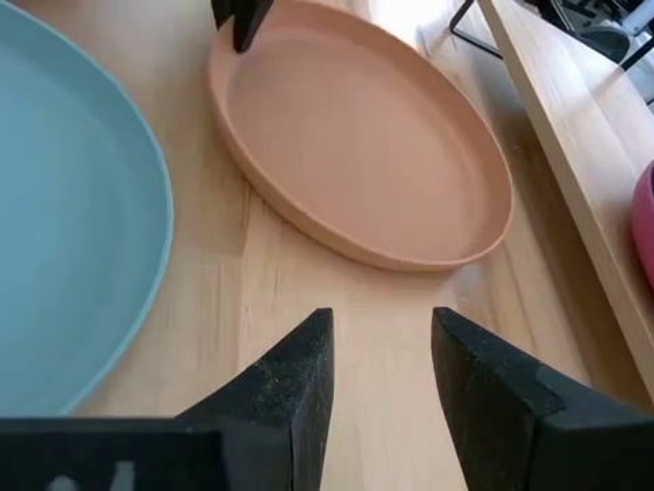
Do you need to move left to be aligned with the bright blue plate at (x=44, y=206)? yes
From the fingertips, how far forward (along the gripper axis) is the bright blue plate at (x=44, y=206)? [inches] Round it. Estimated 2 in.
